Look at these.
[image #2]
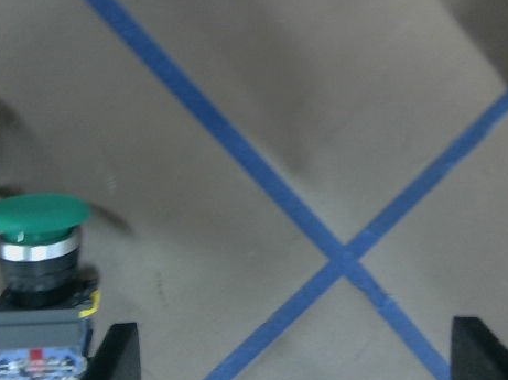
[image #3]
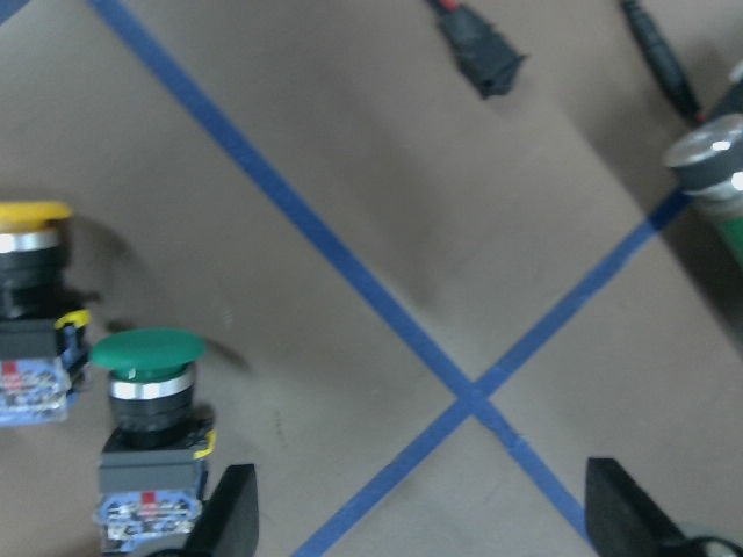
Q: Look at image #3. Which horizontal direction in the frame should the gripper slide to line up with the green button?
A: left
